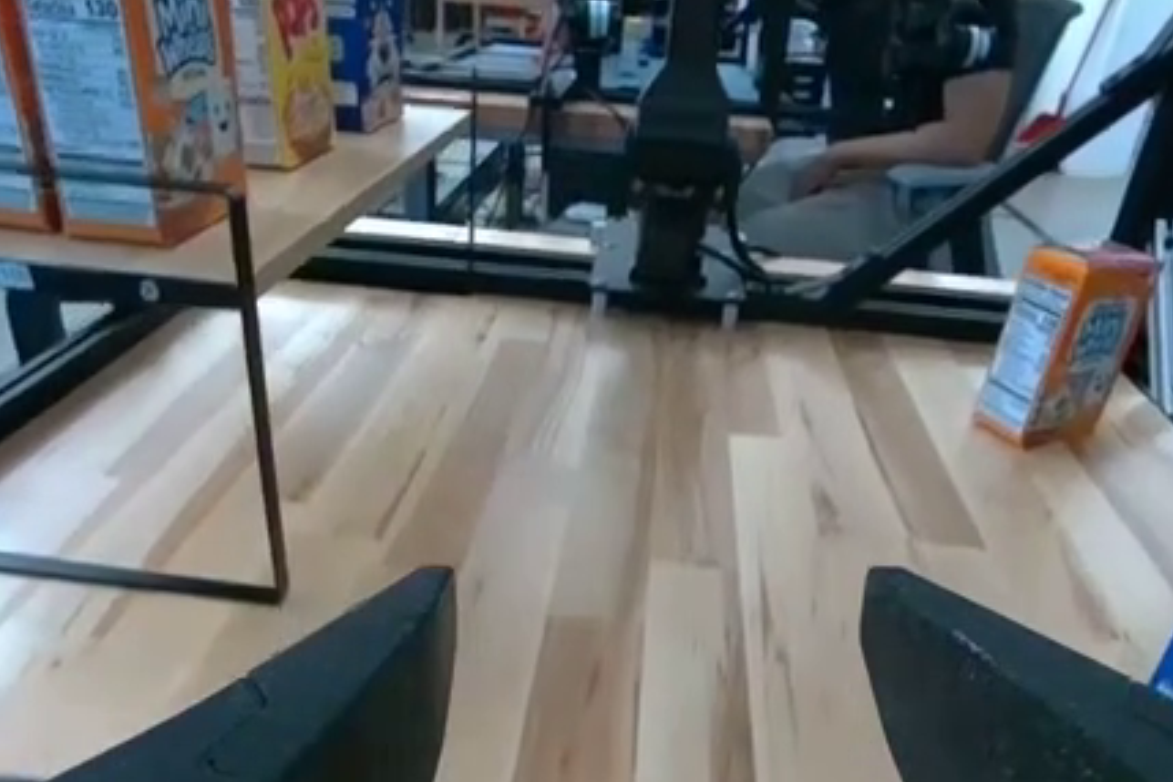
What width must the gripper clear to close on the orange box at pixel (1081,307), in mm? 79 millimetres
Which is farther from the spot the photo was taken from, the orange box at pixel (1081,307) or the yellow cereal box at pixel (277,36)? the orange box
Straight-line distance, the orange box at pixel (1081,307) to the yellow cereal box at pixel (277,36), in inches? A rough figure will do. 18 inches
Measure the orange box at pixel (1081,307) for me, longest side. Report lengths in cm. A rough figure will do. 13 centimetres
